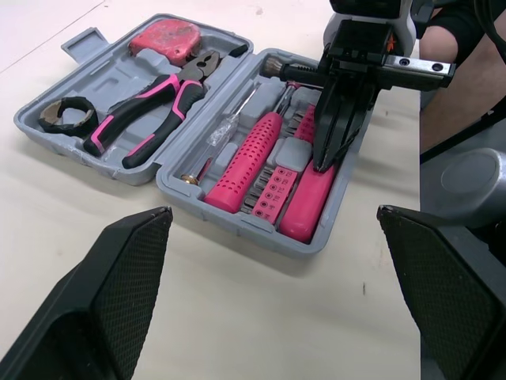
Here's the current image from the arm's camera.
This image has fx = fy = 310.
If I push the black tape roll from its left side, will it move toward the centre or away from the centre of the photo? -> toward the centre
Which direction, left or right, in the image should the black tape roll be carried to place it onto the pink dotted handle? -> right
